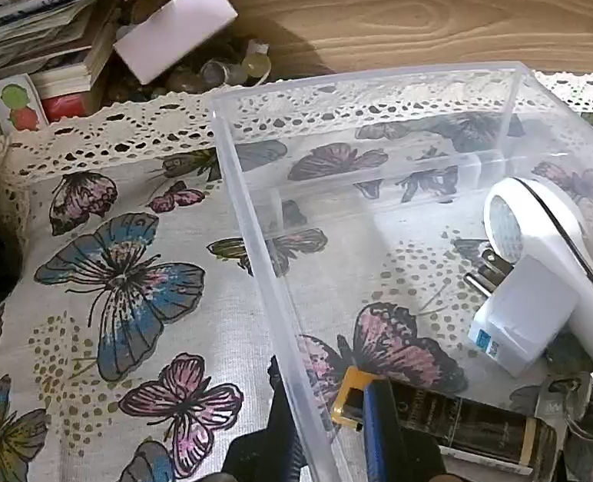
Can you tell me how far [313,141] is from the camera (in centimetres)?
22.9

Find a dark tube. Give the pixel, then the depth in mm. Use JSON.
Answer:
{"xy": [476, 423], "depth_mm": 150}

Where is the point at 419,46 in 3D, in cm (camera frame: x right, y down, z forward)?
(10.1, -16.6, 36.7)

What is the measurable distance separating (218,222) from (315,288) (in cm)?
6.8

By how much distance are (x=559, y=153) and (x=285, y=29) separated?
229mm

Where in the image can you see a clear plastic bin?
(253, 181)

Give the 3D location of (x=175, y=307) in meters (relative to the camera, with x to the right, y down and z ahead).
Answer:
(-0.056, 0.030, 0.211)

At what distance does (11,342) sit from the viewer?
0.205 m

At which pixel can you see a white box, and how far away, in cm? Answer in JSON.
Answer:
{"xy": [177, 27], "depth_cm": 25.6}

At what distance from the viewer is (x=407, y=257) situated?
22.4 cm

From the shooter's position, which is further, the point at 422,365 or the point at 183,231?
the point at 183,231

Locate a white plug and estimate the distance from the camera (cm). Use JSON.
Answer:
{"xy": [522, 319], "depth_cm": 15.8}

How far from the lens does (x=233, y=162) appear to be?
0.166 metres

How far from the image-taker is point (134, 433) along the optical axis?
16.9 cm

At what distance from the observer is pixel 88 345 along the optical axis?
7.85 inches

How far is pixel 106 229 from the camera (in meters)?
0.248

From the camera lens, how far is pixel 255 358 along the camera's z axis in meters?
0.189

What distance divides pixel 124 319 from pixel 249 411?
0.257 ft

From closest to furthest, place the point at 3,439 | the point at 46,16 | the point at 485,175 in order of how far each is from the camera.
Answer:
the point at 3,439
the point at 46,16
the point at 485,175

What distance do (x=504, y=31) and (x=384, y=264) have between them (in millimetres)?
283

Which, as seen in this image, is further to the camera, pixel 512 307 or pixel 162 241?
pixel 162 241
